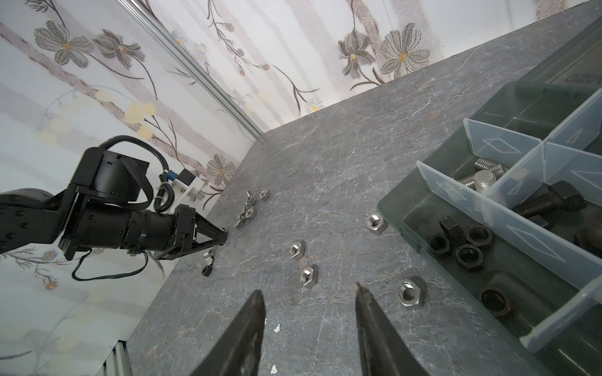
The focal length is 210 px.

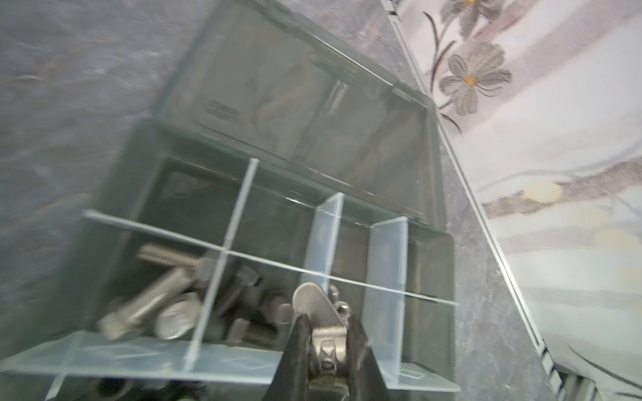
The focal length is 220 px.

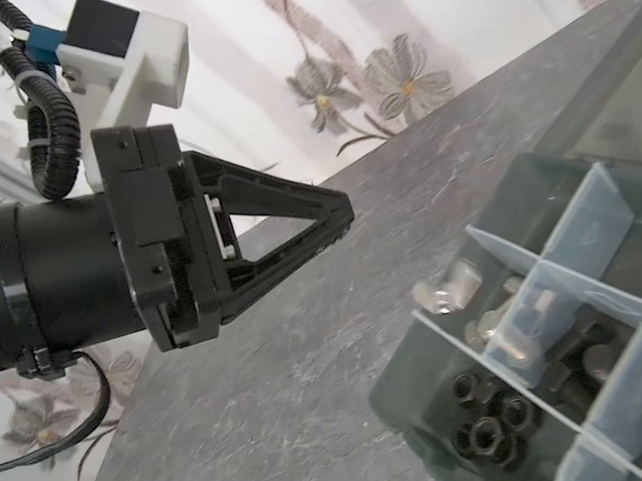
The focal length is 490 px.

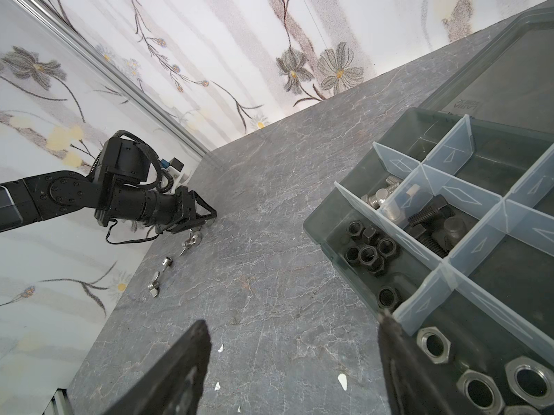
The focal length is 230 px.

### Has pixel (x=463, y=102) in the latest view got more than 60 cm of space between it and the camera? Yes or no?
no

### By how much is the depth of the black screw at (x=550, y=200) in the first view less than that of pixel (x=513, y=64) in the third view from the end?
15.5 cm

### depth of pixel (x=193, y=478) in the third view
about 56.1 cm

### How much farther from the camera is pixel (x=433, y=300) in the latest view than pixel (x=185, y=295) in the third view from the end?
3.1 cm

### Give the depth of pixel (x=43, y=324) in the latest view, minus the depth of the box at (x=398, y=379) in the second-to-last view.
28.8 cm

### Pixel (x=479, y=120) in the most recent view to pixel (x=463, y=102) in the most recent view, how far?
about 7.7 cm

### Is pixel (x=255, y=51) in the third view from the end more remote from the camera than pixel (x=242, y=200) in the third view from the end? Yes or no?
yes

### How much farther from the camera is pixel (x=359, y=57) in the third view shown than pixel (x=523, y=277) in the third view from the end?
16.4 cm

